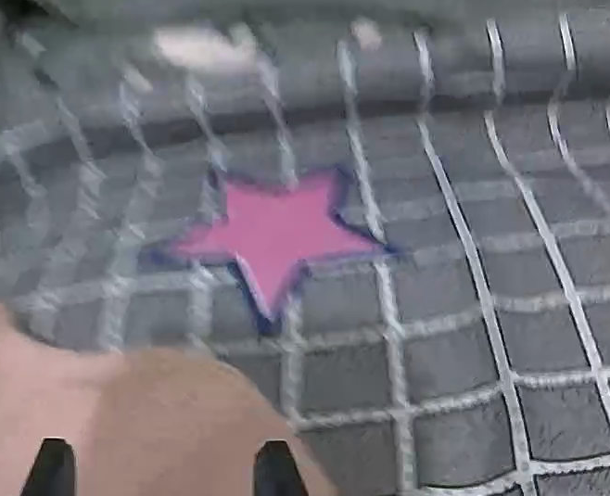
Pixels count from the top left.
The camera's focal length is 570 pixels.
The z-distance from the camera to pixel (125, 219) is 31.3 cm.
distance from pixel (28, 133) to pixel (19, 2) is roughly 11.6 cm
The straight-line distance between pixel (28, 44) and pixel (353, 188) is 24.5 cm.
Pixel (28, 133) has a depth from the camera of 32.6 cm.
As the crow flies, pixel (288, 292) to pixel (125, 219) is 11.5 cm.
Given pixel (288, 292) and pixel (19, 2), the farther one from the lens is pixel (19, 2).
